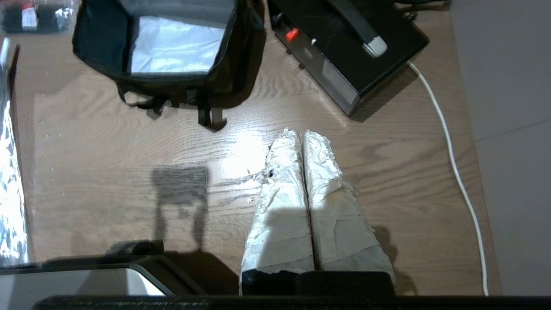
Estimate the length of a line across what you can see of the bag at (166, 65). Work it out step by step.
True size ~ 32.8 cm
Opposite edges: (87, 65), (249, 65)
Apparent size = 249 - 87 = 162 px
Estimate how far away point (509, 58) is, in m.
0.483
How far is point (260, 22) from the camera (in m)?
0.664
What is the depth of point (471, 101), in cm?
59.6
